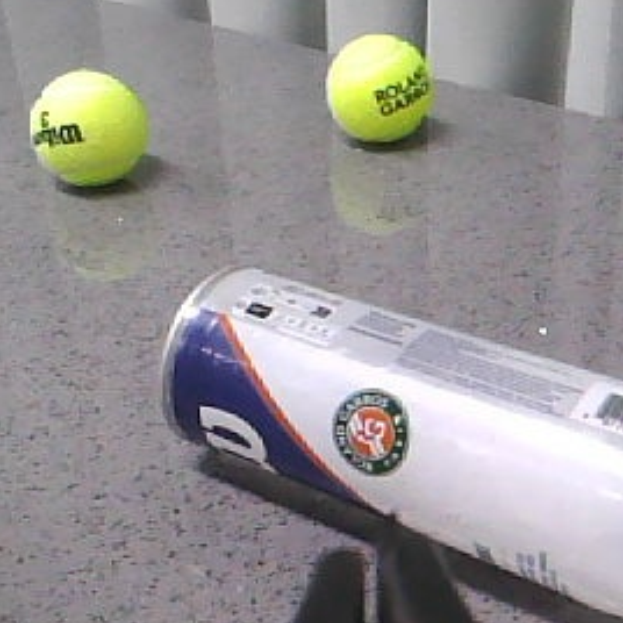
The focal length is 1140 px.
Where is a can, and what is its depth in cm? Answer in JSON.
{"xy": [589, 482], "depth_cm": 35.5}
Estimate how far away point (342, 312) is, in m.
0.422
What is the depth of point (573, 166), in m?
0.701
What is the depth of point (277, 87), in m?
0.836
